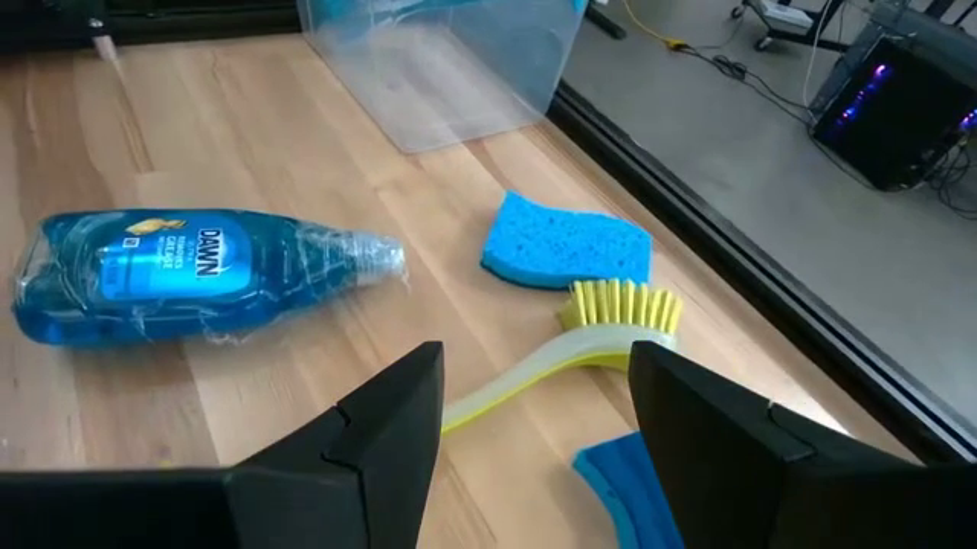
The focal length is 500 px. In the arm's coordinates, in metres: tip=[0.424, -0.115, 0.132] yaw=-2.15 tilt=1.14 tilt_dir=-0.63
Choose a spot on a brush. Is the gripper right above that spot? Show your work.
Brush: pixel (619, 313)
Spot straight below the gripper: below the picture
Gap right in the picture ≈ 0.070 m
Gap up in the picture ≈ 0.114 m
Picture right, in the arm's axes = (cos(yaw), sin(yaw)) = (cos(-2.15), sin(-2.15)) = (-0.547, -0.837)
Picture up, in the arm's axes = (-sin(yaw), cos(yaw)) = (0.837, -0.547)
Move = gap right × picture right + gap up × picture up = 0.070 × (-0.547, -0.837) + 0.114 × (0.837, -0.547) = (0.057, -0.121) m
Goal = tip + move = (0.424, -0.115) + (0.057, -0.121) = (0.481, -0.236) m
Length of the move = √(0.057² + (-0.121)²) = 0.134 m
Lined up (within 0.02 m)? 0.134 ≥ 0.02, so no
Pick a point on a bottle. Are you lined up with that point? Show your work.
Bottle: pixel (133, 275)
Spot straight below the gripper: below the picture
Gap right in the picture ≈ -0.163 m
Gap up in the picture ≈ 0.089 m
Picture right, in the arm's axes = (cos(yaw), sin(yaw)) = (cos(-2.15), sin(-2.15)) = (-0.547, -0.837)
Picture up, in the arm's axes = (-sin(yaw), cos(yaw)) = (0.837, -0.547)
Move = gap right × picture right + gap up × picture up = -0.163 × (-0.547, -0.837) + 0.089 × (0.837, -0.547) = (0.164, 0.088) m
Goal = tip + move = (0.424, -0.115) + (0.164, 0.088) = (0.588, -0.027) m
Length of the move = √(0.164² + 0.088²) = 0.186 m
Lined up (within 0.02 m)? 0.186 ≥ 0.02, so no
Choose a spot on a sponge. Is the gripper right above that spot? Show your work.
Sponge: pixel (551, 249)
Spot straight below the gripper: below the picture
Gap right in the picture ≈ 0.038 m
Gap up in the picture ≈ 0.169 m
Picture right, in the arm's axes = (cos(yaw), sin(yaw)) = (cos(-2.15), sin(-2.15)) = (-0.547, -0.837)
Picture up, in the arm's axes = (-sin(yaw), cos(yaw)) = (0.837, -0.547)
Move = gap right × picture right + gap up × picture up = 0.038 × (-0.547, -0.837) + 0.169 × (0.837, -0.547) = (0.121, -0.124) m
Goal = tip + move = (0.424, -0.115) + (0.121, -0.124) = (0.545, -0.239) m
Length of the move = √(0.121² + (-0.124)²) = 0.173 m
Lined up (within 0.02 m)? 0.173 ≥ 0.02, so no
